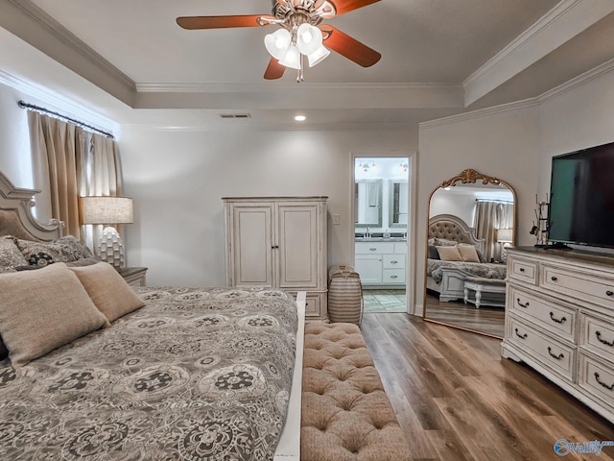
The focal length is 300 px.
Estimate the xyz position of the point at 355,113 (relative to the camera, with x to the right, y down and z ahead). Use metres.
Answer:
(0.53, -1.27, 3.31)

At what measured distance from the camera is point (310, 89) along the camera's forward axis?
3.13 metres

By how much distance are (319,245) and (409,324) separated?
4.73ft

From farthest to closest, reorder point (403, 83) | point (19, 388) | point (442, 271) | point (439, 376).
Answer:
point (442, 271), point (403, 83), point (439, 376), point (19, 388)

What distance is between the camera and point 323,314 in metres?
3.49

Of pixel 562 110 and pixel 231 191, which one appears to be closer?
pixel 562 110

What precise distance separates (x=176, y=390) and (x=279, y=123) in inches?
128

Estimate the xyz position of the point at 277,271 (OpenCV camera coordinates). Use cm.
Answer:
(-33, 46, 347)

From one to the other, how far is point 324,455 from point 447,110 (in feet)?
11.0

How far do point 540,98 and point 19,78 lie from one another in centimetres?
467

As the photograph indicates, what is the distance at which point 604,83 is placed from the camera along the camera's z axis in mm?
2354

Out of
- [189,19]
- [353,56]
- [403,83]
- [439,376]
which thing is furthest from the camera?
[403,83]

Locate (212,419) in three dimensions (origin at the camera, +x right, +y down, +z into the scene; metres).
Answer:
(-0.27, 0.53, 0.86)

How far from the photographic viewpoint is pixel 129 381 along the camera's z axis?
1.06 m

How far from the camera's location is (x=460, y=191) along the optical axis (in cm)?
353

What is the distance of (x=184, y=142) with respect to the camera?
3863 millimetres

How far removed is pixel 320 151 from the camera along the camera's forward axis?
12.8ft

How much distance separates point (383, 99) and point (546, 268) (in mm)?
2116

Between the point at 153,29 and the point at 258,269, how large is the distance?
7.71ft

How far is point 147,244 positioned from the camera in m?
3.93

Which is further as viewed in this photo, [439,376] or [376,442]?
[439,376]

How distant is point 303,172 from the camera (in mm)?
3902

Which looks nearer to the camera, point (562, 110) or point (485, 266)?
point (562, 110)
